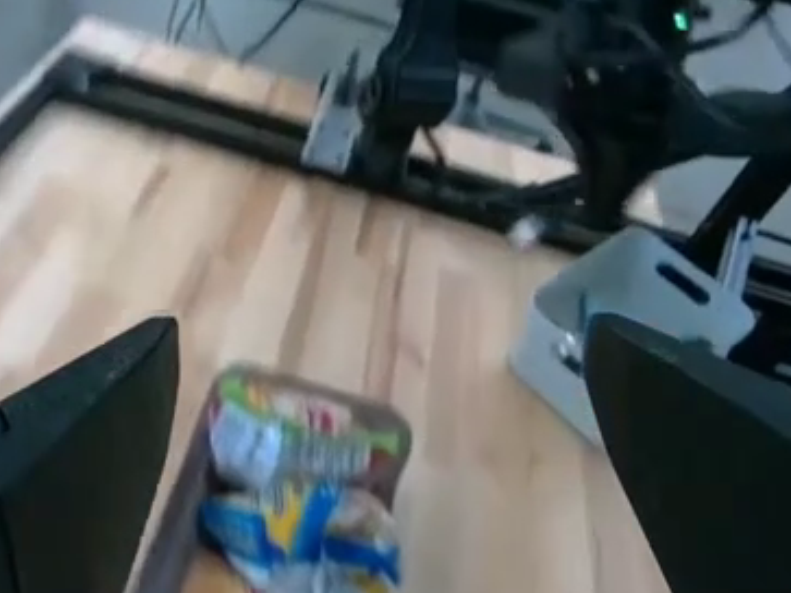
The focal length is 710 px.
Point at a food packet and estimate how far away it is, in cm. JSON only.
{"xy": [306, 537], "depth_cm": 38.4}
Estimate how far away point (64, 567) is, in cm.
7.0
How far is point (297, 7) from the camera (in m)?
2.905
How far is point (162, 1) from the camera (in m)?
2.722
